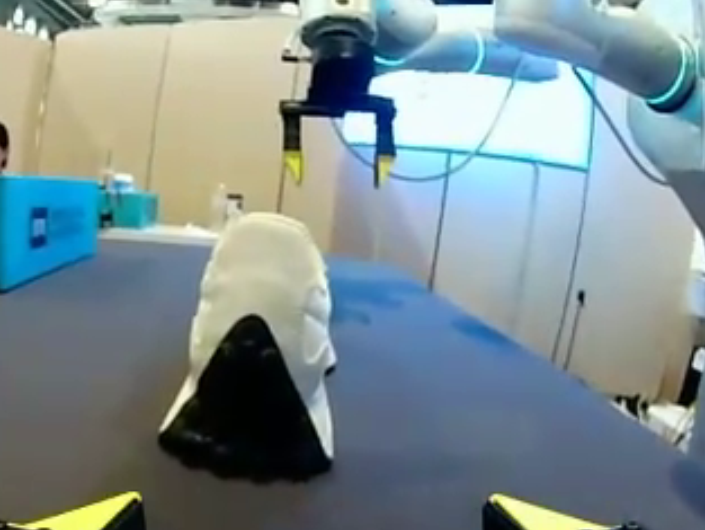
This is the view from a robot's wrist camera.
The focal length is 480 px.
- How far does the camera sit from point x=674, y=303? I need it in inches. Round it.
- 98 inches
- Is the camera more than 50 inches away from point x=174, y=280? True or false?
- false
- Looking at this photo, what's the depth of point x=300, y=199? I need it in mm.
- 2415 millimetres
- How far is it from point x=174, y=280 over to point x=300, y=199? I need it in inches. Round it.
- 70 inches
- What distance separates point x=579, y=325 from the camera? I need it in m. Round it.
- 2.48 metres
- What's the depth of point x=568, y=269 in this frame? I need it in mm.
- 2452 millimetres
